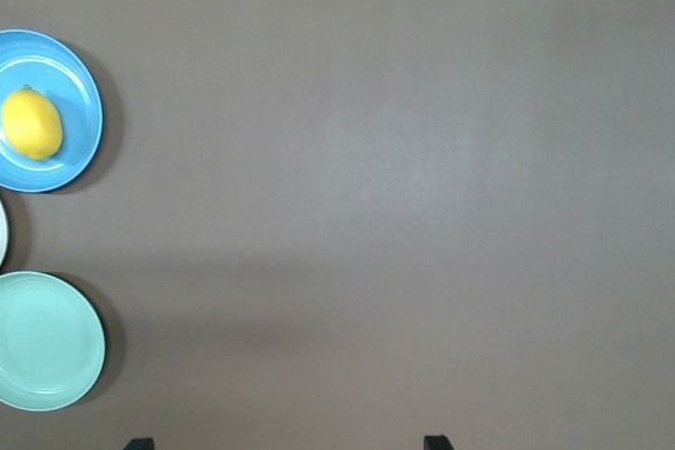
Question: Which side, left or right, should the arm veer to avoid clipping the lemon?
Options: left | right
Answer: right

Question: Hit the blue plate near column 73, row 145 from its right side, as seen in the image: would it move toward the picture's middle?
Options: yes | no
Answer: no

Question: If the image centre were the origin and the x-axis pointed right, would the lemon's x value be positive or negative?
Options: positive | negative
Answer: negative

